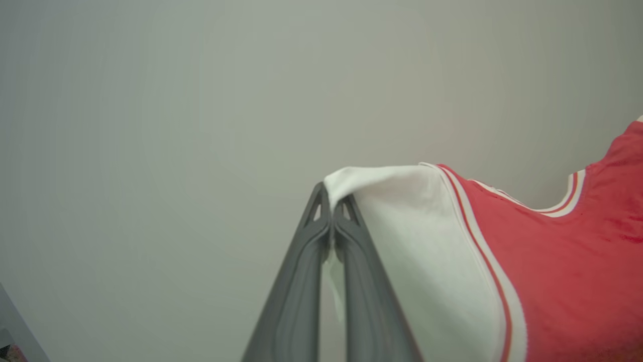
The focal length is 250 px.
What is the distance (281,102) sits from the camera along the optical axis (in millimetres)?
320

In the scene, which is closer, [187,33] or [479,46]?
[187,33]

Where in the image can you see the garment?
(553,261)

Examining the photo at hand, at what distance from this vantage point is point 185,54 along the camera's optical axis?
302 mm

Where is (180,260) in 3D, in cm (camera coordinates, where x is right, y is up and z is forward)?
(-17.7, -11.0, 30.3)

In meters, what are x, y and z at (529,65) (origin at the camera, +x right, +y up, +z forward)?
(0.298, 0.154, 0.340)

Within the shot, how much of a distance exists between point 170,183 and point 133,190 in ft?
0.15

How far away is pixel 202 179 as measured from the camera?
0.32 meters

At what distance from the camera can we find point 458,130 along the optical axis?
1.134 feet

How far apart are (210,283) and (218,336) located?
0.08 metres

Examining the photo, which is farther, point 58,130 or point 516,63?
point 516,63

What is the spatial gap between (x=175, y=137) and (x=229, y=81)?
0.326 feet

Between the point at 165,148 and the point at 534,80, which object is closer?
the point at 165,148

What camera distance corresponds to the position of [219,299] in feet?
1.03

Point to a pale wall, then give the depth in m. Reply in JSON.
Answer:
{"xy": [200, 100], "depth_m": 0.310}

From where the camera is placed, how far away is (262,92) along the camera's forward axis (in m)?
0.32

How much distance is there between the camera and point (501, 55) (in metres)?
0.34

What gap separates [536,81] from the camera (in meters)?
0.34

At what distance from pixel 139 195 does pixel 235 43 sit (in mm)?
226
